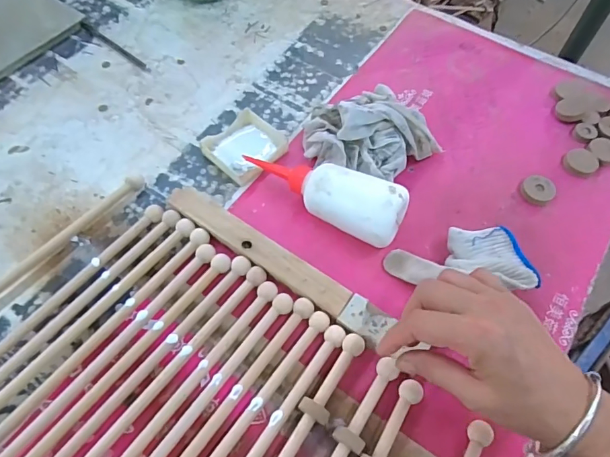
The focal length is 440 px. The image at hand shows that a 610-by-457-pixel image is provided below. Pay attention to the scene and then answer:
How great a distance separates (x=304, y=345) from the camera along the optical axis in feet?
1.277

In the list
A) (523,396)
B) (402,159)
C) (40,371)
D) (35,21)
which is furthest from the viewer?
(35,21)

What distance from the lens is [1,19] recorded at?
609mm

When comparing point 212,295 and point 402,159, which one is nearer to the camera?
point 212,295

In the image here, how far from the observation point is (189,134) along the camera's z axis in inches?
20.55

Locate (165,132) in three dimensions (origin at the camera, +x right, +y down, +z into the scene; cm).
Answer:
(-16.3, -11.3, 52.4)

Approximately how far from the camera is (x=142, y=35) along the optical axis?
0.610 meters

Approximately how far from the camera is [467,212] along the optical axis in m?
0.468

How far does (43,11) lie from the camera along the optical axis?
61.7 centimetres

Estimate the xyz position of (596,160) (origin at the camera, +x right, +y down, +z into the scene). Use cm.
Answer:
(33.0, -7.7, 47.8)

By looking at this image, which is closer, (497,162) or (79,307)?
(79,307)

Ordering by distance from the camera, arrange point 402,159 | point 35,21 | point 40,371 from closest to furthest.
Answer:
point 40,371 < point 402,159 < point 35,21

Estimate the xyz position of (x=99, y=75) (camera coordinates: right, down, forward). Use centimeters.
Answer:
(-25.9, -19.4, 56.9)

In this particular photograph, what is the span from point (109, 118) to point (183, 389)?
0.337 metres

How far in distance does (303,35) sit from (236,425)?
0.499 m

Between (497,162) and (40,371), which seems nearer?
(40,371)

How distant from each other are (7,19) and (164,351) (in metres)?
0.525

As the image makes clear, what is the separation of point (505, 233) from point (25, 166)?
513mm

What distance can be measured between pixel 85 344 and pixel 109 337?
2.1 cm

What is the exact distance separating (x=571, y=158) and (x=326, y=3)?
0.402 metres

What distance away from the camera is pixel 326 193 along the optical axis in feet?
1.376

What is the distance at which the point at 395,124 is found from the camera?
1.522 ft

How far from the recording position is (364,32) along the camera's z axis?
61.1 centimetres
